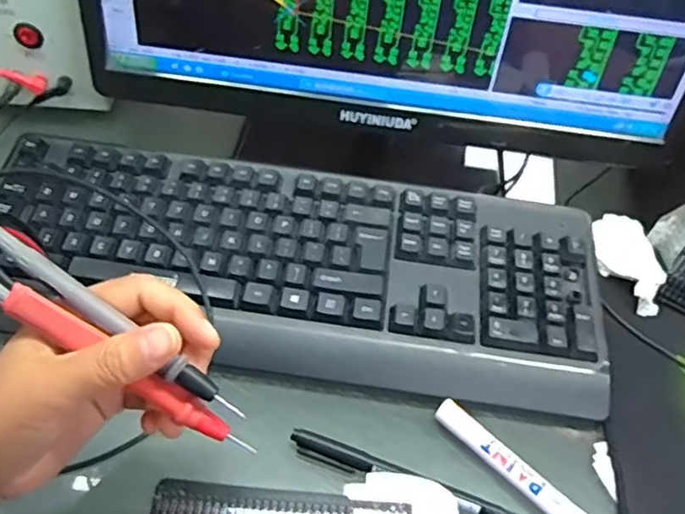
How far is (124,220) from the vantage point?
436mm

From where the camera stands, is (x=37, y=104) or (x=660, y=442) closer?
(x=660, y=442)

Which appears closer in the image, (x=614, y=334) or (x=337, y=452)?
(x=337, y=452)

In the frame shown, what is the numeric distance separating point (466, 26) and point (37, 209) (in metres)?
0.318

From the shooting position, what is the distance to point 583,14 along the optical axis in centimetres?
41.4

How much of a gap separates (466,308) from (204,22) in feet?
1.727

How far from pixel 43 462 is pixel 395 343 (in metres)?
0.215

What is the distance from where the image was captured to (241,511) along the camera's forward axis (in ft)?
1.053

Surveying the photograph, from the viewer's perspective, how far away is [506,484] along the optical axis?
0.373 metres

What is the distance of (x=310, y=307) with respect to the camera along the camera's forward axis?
1.345 ft

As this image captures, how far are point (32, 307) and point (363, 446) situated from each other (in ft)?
0.682

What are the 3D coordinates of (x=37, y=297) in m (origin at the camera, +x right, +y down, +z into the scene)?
(-0.134, 0.018, 0.273)

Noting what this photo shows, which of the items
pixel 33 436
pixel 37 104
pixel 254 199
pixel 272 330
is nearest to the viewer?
pixel 33 436

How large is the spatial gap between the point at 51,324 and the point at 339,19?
0.906 feet

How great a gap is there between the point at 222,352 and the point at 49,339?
135 millimetres

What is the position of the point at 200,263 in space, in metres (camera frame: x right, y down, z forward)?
(-0.095, 0.004, 0.418)

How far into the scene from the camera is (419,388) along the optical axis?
1.338ft

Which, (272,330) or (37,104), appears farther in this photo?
(37,104)

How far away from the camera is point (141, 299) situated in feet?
0.913

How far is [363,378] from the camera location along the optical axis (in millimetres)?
409

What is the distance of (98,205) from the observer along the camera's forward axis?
438 millimetres

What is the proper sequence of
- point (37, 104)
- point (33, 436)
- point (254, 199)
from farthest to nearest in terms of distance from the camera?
point (37, 104), point (254, 199), point (33, 436)

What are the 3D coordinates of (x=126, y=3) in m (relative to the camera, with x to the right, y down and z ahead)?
(-0.152, -0.179, 0.441)
